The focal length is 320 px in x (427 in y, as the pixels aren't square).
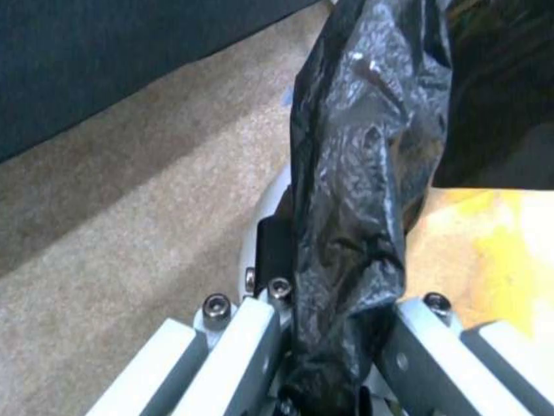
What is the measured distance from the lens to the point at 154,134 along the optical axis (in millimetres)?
449

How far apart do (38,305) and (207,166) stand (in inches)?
9.37

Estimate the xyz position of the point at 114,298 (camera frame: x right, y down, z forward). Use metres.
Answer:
(-0.194, 0.081, 0.375)

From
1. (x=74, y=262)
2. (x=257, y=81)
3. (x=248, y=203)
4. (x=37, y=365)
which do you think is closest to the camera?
(x=37, y=365)

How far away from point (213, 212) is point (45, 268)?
0.203 metres

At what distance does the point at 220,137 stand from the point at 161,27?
0.857ft

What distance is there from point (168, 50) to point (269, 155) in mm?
286

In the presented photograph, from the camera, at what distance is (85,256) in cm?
37.5

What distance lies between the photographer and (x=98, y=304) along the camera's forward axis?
36.7 cm

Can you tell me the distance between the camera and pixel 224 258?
44.1 centimetres

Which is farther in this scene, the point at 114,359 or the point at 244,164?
the point at 244,164

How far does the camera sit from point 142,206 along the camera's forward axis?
0.416 m

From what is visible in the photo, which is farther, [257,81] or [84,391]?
[257,81]

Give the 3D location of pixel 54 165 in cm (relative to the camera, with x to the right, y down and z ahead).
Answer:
(-27.5, -3.9, 38.8)

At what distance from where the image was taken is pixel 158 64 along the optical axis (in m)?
0.239

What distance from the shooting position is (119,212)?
0.403 m

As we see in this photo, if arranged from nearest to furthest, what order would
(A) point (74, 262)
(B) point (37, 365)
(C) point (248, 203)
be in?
(B) point (37, 365), (A) point (74, 262), (C) point (248, 203)

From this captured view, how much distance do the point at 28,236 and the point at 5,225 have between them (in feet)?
0.079

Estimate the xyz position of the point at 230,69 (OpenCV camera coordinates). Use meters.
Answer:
(-0.078, -0.172, 0.529)

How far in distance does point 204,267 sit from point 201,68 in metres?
0.242

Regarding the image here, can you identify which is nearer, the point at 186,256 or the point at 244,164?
the point at 186,256

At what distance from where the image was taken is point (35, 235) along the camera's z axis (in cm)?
36.1

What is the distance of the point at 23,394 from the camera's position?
32.0cm
